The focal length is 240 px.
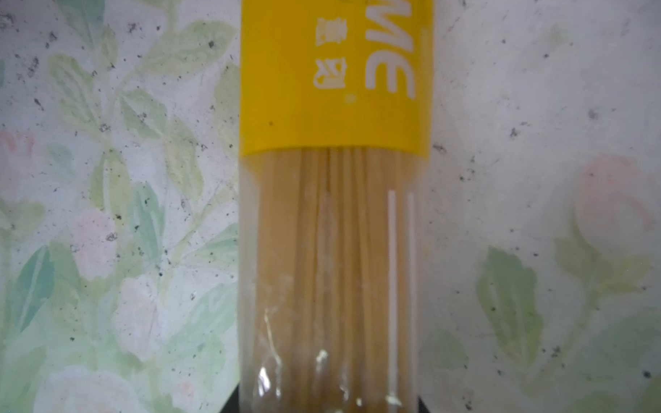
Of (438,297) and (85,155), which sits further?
(85,155)

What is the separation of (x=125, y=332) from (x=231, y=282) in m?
0.072

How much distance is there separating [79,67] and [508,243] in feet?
0.857

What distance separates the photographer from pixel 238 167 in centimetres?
13.6

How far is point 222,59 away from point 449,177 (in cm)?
13.8

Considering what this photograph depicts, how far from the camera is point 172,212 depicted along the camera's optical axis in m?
0.137

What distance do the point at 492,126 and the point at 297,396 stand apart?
138 millimetres

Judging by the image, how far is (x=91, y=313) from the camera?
0.452 feet

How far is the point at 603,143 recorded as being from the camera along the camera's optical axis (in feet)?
0.396

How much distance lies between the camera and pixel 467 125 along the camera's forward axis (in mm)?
127

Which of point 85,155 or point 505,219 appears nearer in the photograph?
point 505,219

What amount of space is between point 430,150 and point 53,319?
0.786 feet

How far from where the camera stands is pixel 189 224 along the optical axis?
0.136m

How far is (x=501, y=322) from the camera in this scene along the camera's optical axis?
11.8 cm

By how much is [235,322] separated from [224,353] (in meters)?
0.017

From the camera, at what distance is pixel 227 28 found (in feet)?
0.468

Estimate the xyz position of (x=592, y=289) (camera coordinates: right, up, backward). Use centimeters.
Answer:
(12.3, -3.7, -11.6)

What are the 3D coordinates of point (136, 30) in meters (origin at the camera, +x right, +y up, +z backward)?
(-0.116, 0.098, -0.148)

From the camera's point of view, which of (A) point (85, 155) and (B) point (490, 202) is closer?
(B) point (490, 202)

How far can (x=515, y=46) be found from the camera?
128mm

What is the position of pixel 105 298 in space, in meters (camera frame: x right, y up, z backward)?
(-0.134, -0.051, -0.138)
